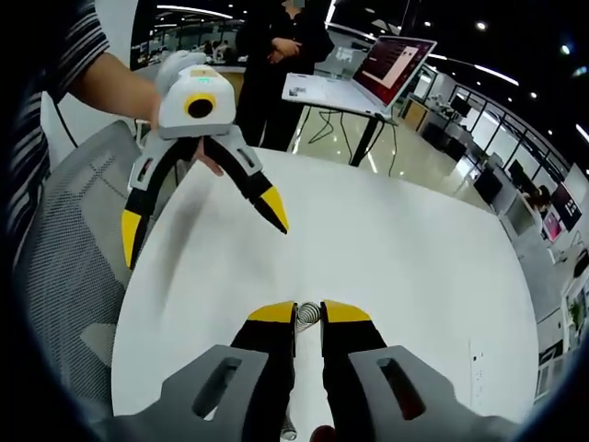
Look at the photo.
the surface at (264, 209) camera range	19 cm
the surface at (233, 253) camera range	25 cm
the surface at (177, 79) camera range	10 cm
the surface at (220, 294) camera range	21 cm
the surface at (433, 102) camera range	334 cm
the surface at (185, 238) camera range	25 cm
